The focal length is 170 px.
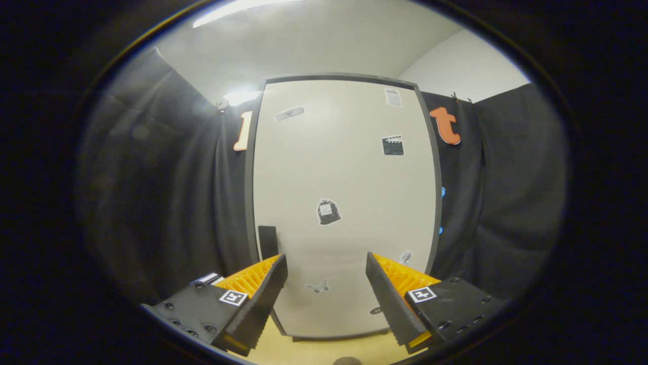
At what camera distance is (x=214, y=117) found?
75.2 centimetres

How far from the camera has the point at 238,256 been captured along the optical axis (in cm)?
74.8

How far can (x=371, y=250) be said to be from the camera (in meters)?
0.274

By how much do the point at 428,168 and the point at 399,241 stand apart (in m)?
0.167

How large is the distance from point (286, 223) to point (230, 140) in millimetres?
851

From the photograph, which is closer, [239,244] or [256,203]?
[256,203]

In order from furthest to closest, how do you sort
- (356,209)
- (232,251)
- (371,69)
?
1. (371,69)
2. (232,251)
3. (356,209)

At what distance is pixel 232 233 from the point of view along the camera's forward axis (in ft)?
2.481

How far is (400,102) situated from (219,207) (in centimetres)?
94.0

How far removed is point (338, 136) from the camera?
0.906ft

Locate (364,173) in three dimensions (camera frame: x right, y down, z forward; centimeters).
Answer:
(6.1, -3.1, 27.5)

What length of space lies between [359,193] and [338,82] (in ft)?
0.868

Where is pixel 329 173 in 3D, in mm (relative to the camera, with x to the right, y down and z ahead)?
(2, -30, 275)

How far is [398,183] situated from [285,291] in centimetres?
33.4

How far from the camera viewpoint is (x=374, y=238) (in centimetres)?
27.3

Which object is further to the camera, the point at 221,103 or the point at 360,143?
the point at 221,103

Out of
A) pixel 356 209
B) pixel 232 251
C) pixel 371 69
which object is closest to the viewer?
pixel 356 209

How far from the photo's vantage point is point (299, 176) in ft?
0.900

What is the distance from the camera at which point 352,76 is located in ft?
0.911

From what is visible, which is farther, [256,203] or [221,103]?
[221,103]

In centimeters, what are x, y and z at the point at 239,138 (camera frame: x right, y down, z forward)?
(-51.8, -33.9, 83.4)

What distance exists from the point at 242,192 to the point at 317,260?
686 mm

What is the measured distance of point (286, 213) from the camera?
0.896ft
